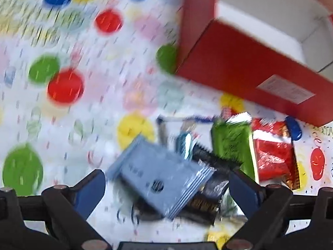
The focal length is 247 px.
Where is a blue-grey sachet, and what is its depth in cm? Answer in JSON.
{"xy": [160, 175], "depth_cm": 22.1}
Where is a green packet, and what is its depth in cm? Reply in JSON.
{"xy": [231, 142], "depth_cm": 27.2}
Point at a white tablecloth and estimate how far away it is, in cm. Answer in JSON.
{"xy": [16, 99], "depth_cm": 23.2}
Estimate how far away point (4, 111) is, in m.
0.22
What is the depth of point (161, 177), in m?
0.22
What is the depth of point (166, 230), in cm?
23.2
